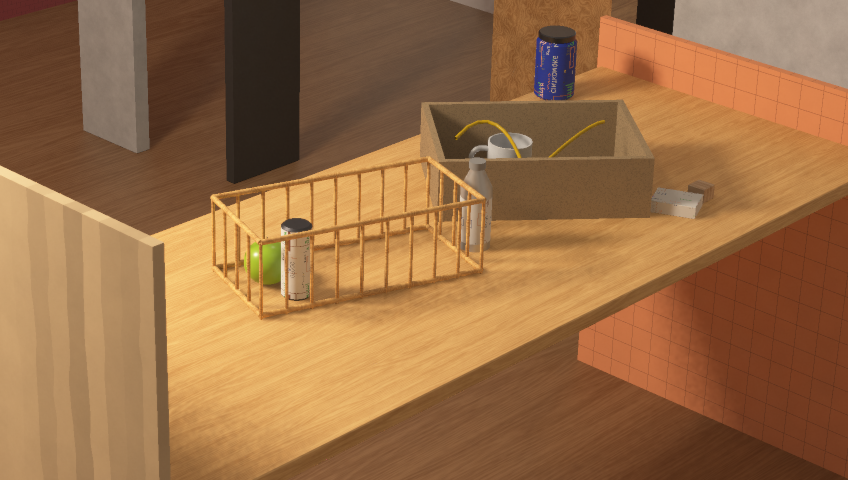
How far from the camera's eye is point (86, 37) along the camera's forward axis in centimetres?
599.2

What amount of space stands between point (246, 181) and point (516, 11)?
2.938 ft

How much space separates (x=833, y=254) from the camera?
431.7 centimetres

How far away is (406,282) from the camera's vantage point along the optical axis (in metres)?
3.557

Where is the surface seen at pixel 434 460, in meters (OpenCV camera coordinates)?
(0.023, 0.478, 4.485)

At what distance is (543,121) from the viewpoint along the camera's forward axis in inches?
160.16

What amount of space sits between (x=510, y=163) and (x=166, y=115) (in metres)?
2.672

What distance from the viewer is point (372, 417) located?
3.155 metres

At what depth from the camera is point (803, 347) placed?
4443 millimetres

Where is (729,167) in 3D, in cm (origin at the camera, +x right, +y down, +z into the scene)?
(60.4, -14.3, 409.3)

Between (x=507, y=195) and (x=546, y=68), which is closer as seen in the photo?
(x=507, y=195)

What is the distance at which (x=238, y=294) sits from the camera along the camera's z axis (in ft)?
11.496

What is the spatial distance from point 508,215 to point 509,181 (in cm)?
6.8

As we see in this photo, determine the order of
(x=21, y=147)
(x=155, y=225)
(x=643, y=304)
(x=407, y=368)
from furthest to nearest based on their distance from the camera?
(x=21, y=147), (x=155, y=225), (x=643, y=304), (x=407, y=368)

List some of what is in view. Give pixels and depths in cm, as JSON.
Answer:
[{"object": "box", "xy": [676, 203], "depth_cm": 386.4}]

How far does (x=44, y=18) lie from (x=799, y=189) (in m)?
3.717

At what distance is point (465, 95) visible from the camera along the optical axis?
6499mm

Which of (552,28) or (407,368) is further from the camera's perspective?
(552,28)
